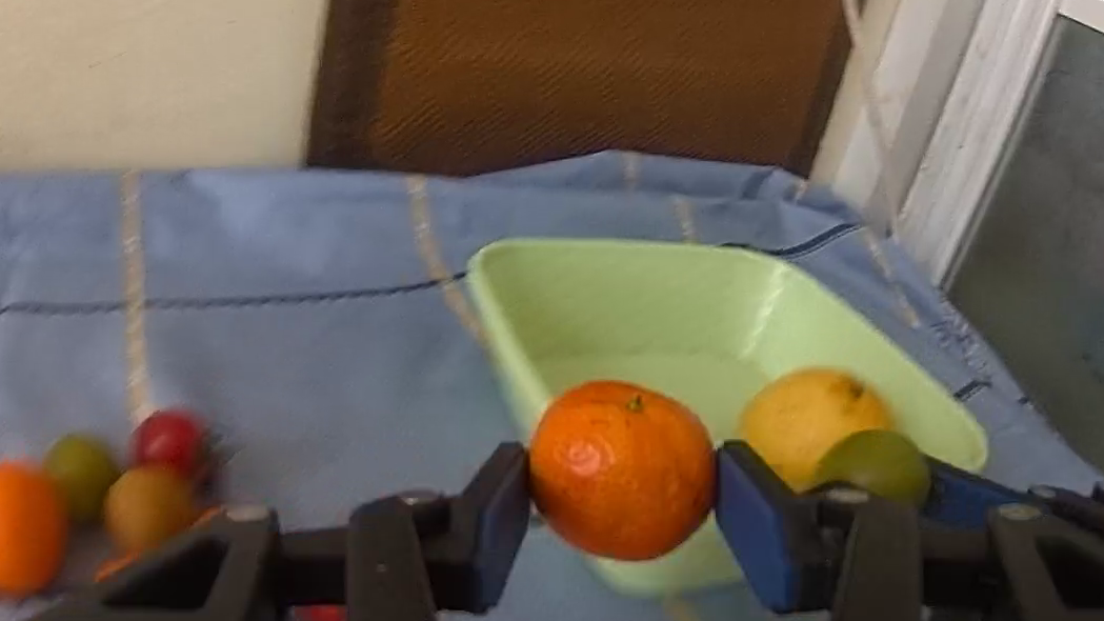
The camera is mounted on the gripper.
Quick check: the orange tangerine wider than 80 millimetres? (yes/no) No
I need the actual distance from the orange tangerine at pixel column 622, row 466 to the light green basket at pixel column 645, row 298, not the on-screen one. (in millimeters) Tell me briefly. roughly 232 millimetres
Say the depth of the orange tangerine. (in millimeters) Tell me briefly. Estimated at 134 millimetres.
Measure the straight-line distance from the green tomato at pixel column 871, row 466 to the blue tablecloth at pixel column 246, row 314. (in millimeters) Tell me briefly. It's about 271 millimetres.
